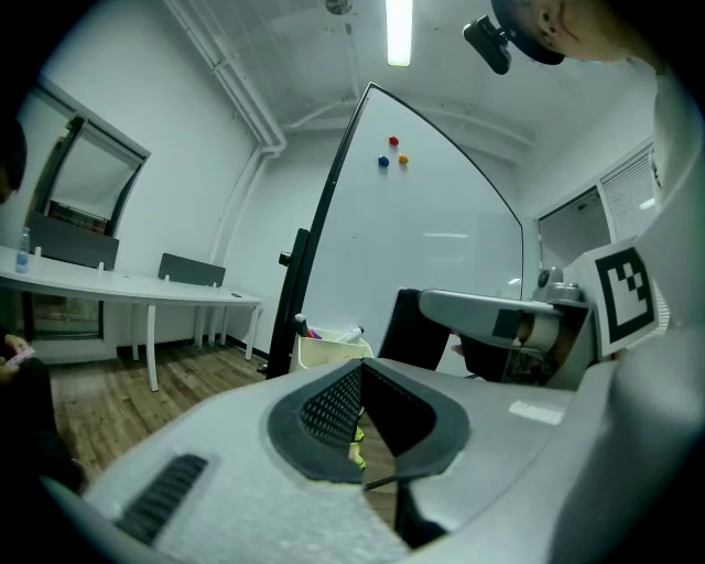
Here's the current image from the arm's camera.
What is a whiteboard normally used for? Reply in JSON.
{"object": "whiteboard", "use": "writing and drawing with erasable markers"}

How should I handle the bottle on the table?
Grip it gently around its sides and keep it upright so it doesn't get crushed or spill.

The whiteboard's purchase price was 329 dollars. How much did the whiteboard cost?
The whiteboard cost 329 dollars.

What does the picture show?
A fisheye view from a gripper shows a room with a large whiteboard, white tables along the wall, a wooden-look floor and people partly visible at the edges.

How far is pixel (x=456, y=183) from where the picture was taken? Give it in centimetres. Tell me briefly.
Somewhere near 47.2 cm.

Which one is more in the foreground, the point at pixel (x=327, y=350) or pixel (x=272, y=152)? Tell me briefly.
The point at pixel (x=327, y=350), by the look of it.

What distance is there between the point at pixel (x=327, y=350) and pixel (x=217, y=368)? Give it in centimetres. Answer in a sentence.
I get 194.1 cm.

